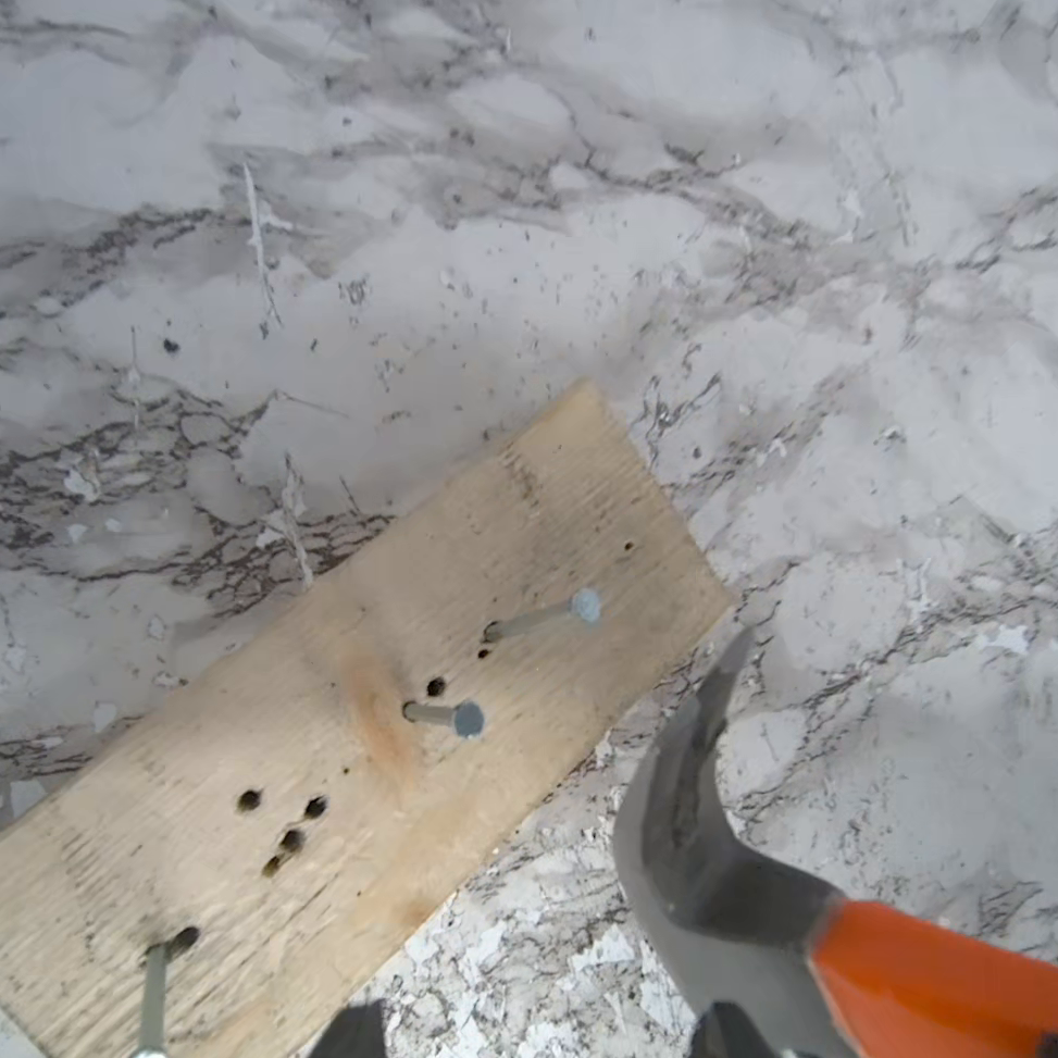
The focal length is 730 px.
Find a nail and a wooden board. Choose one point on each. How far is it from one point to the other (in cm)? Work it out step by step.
Nail: pixel (582, 607), depth ≈ 19.0 cm
Wooden board: pixel (139, 857), depth ≈ 16.5 cm
Offset across the image ≈ 11.5 cm
Depth offset = 19.0 - 16.5 = 2.5 cm
Distance = sqrt(offset across the image^2 + depth offset^2) = sqrt(11.5^2 + 2.5^2) = 11.8 cm
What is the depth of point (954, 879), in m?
0.31
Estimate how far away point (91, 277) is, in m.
0.20
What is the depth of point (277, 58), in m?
0.23
